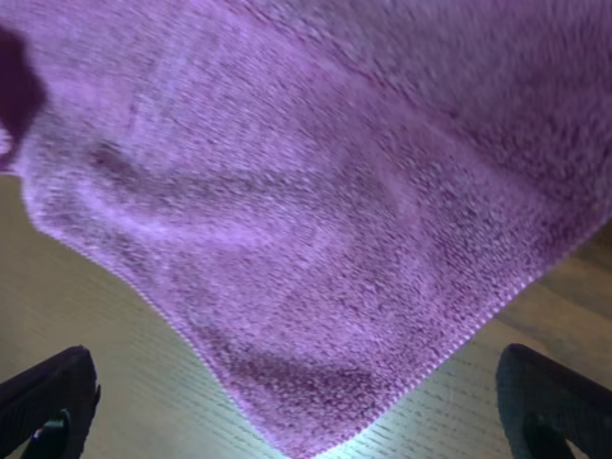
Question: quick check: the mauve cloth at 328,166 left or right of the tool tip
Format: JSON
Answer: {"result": "right"}

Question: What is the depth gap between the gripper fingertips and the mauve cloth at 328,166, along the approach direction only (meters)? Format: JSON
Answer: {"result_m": 0.085}

